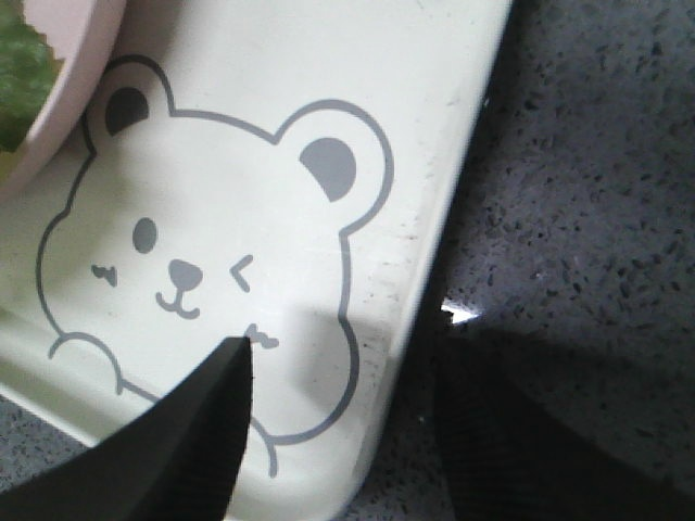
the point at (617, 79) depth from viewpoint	0.116 meters.
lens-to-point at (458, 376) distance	0.102 meters.
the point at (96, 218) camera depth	0.161 meters.
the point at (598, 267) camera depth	0.116 meters.
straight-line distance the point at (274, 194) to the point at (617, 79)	0.083 meters.
